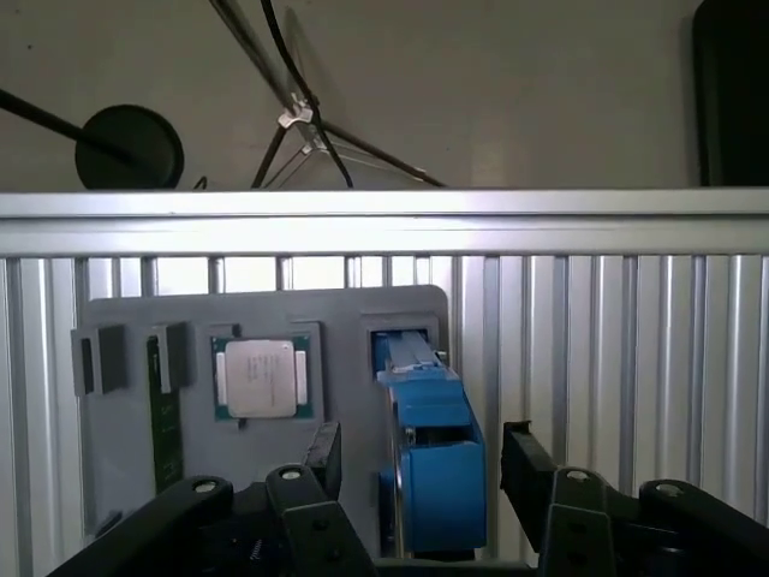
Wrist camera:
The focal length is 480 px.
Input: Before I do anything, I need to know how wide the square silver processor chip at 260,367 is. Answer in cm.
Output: 3.8
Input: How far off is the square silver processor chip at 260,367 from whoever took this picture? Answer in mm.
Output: 255
